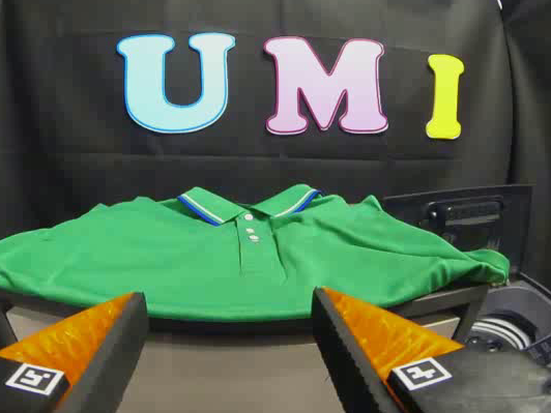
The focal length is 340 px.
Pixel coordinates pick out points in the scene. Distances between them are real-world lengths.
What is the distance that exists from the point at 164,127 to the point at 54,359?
84.9 cm

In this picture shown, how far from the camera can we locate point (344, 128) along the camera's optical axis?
929mm

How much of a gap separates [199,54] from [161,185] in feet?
1.410

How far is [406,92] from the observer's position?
93.6cm

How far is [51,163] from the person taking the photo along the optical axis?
798 mm

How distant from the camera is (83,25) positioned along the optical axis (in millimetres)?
712

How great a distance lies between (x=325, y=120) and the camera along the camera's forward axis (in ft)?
3.007

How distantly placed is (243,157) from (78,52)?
59.2cm

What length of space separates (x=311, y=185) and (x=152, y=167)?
1.450ft

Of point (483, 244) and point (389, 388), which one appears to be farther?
point (483, 244)

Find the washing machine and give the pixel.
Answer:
(532, 326)

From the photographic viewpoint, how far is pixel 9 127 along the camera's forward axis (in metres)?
0.725

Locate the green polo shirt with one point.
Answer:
(233,259)

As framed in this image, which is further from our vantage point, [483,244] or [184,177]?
[184,177]

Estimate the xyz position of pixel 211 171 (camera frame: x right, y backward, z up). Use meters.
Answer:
(-0.171, -0.898, 0.107)

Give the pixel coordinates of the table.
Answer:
[450, 300]

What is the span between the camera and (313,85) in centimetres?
89.0

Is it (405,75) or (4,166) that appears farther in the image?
(405,75)

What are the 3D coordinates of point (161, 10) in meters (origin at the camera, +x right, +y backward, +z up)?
(-0.307, -0.755, 0.620)

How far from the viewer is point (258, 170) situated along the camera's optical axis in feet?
3.010
